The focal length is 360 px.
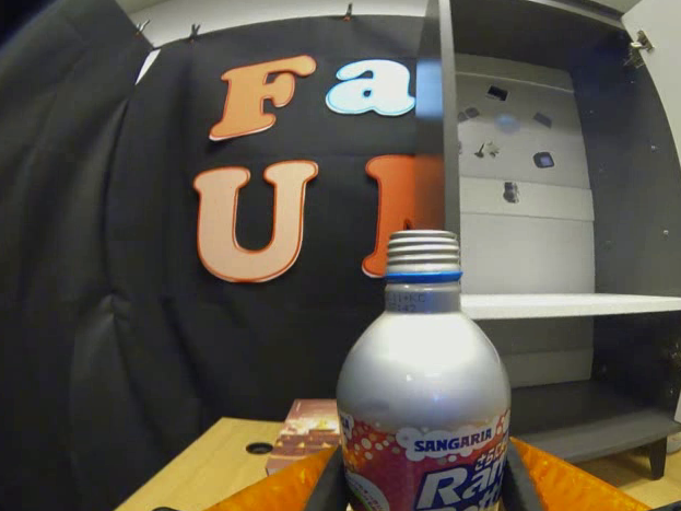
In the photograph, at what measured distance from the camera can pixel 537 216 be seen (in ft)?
1.859

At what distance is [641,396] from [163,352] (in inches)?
41.34

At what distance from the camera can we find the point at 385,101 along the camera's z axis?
0.779 metres

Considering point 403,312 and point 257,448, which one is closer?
point 403,312

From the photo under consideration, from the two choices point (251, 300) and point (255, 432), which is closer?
point (255, 432)

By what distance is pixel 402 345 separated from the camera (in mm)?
98

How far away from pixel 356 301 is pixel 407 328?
2.102 feet

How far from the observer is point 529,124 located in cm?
59.2

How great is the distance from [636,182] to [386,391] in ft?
1.961

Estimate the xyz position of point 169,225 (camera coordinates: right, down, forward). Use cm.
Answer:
(-44.5, -9.3, 82.5)

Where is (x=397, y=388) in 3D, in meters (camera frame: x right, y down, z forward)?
(0.015, 0.042, 0.090)

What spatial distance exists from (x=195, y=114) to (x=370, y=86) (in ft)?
1.575

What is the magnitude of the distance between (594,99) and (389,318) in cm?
75.1

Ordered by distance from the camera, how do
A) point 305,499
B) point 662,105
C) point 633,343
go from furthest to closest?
1. point 633,343
2. point 662,105
3. point 305,499

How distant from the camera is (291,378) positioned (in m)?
0.748

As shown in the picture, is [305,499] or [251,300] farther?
[251,300]

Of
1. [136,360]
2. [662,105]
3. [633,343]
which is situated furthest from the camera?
[136,360]

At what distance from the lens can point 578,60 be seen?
1.741 ft

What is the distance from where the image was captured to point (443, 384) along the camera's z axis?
0.087 metres

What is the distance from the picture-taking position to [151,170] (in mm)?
829

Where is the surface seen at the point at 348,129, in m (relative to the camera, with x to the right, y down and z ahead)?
(0.005, -0.335, 0.776)

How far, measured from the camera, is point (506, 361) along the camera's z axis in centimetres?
53.7

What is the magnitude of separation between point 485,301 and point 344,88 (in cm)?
72.8
